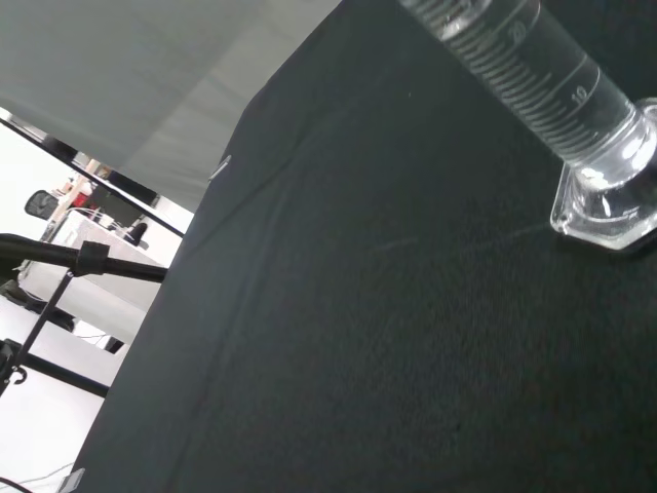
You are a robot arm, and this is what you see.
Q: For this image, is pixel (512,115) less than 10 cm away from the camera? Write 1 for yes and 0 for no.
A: 0
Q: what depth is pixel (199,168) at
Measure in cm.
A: 223.9 cm
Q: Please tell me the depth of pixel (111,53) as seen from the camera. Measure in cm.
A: 179.3 cm
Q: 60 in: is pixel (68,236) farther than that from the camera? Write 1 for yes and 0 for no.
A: 1
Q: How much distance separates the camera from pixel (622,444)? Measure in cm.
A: 16.0 cm
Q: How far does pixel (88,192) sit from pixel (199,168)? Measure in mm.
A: 3992 mm
